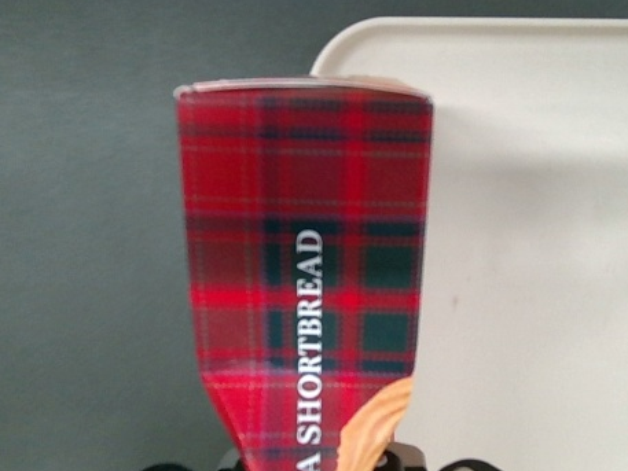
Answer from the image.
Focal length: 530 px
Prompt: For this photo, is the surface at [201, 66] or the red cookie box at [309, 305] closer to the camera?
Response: red cookie box at [309, 305]

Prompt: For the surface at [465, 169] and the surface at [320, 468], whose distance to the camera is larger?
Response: surface at [465, 169]

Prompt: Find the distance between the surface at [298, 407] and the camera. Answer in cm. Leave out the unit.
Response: 9.2

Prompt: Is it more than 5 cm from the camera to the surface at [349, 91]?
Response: Yep.

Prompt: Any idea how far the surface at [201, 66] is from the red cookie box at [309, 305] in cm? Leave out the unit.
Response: 17.4

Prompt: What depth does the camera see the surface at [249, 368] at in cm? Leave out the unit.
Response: 9.1

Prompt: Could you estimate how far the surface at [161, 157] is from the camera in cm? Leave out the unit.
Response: 24.2

